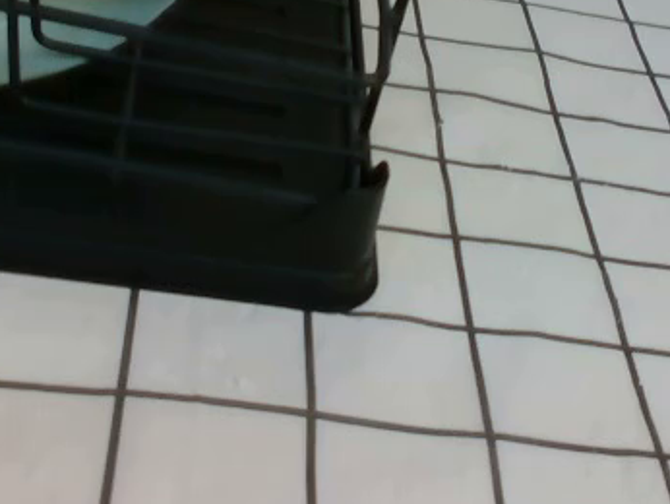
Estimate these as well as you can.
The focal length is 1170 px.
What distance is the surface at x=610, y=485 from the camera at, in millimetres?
Roughly 305mm.
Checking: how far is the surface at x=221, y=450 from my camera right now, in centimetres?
Roughly 28.6cm.
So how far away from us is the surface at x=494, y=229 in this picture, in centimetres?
Roughly 36.5cm.
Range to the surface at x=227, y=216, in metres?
Roughly 0.321m.
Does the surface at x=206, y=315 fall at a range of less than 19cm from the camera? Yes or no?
No.
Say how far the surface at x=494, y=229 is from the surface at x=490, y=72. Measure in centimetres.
Roughly 8.5cm.
